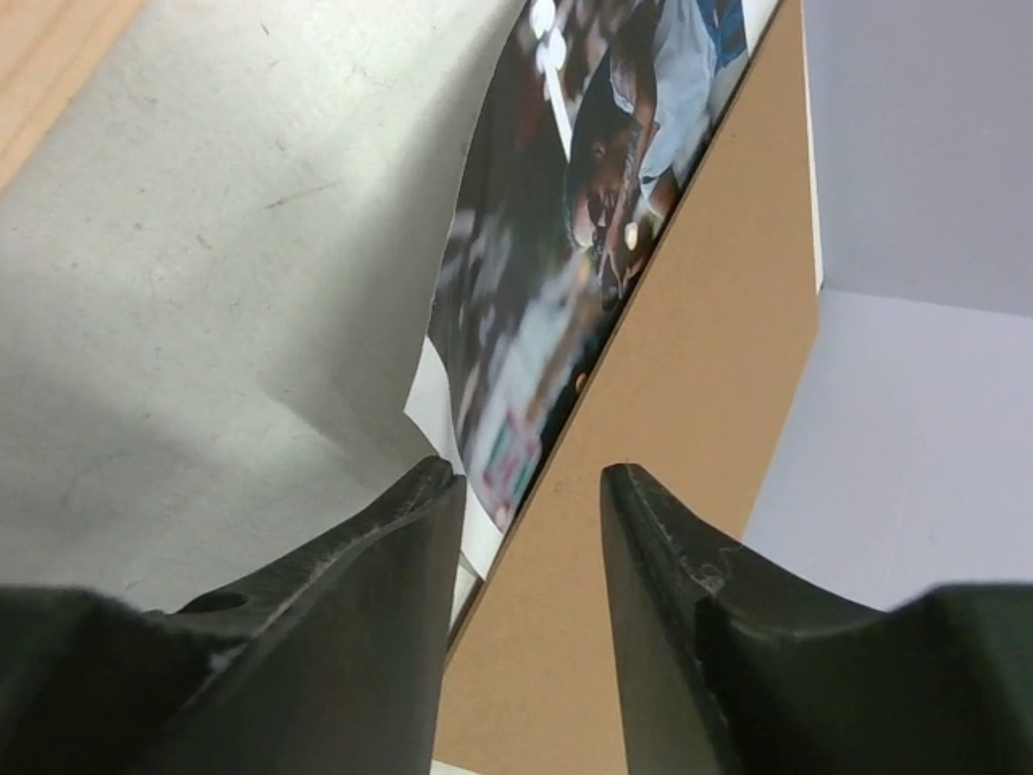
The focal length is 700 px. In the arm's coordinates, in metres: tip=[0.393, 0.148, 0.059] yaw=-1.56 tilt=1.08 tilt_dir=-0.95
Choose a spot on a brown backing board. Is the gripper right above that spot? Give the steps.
Brown backing board: pixel (688, 394)
Where the gripper would land: (367, 423)
Error right in the picture ≈ 0.215 m
Error up in the picture ≈ -0.059 m, ignoring height (the point only appears above the landing spot because of the viewpoint)
Picture right, in the arm's axes = (cos(yaw), sin(yaw)) = (cos(-1.56), sin(-1.56)) = (0.011, -1.000)
Picture up, in the arm's axes = (-sin(yaw), cos(yaw)) = (1.000, 0.011)
Move = error right × picture right + error up × picture up = 0.215 × (0.011, -1.000) + (-0.059) × (1.000, 0.011) = (-0.057, -0.216) m
Goal = tip + move = (0.393, 0.148) + (-0.057, -0.216) = (0.336, -0.068) m
Distance to move = √((-0.057)² + (-0.216)²) = 0.223 m
Lined up (within 0.02 m)? 0.223 ≥ 0.02, so no
